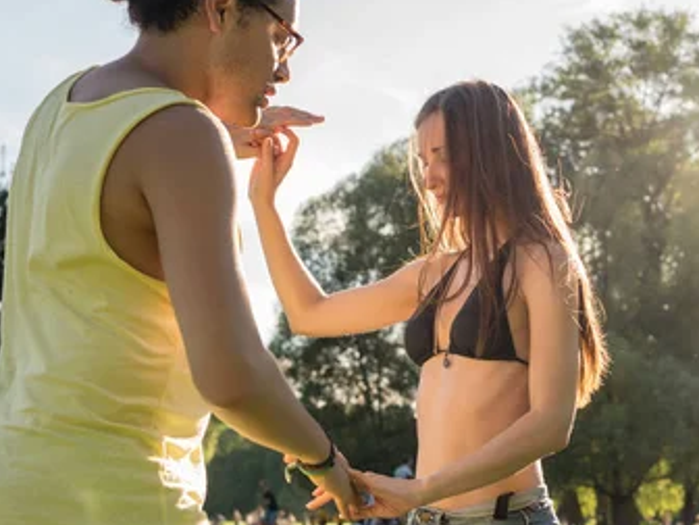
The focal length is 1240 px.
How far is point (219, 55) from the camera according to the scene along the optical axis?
259 cm

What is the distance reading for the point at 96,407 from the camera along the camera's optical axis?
7.87ft

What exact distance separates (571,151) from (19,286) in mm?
48085

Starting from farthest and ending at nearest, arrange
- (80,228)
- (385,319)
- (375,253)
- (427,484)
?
1. (375,253)
2. (385,319)
3. (427,484)
4. (80,228)

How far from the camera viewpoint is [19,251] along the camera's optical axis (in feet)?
8.38

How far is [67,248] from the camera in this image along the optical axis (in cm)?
242

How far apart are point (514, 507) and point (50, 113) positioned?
6.45 ft

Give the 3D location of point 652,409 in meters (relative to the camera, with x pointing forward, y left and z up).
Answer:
(41.66, -10.32, -5.00)

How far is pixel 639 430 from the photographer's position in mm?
42010

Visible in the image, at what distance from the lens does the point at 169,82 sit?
2.58 meters

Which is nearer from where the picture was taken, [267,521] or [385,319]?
[385,319]

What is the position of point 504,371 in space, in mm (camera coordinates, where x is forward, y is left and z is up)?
(3919, -492, -347)

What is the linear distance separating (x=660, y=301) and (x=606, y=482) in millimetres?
7473

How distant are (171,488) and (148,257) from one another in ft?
1.48

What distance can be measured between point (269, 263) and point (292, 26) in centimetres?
195

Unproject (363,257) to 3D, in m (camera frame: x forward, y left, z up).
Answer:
(54.63, -0.60, 0.22)

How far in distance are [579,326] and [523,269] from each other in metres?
0.25

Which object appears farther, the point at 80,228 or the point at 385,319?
the point at 385,319

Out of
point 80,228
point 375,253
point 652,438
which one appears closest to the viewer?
point 80,228

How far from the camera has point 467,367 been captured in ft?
13.0

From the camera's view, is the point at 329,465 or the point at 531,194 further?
the point at 531,194

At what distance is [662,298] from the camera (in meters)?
44.7

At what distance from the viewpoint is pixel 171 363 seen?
8.10 ft
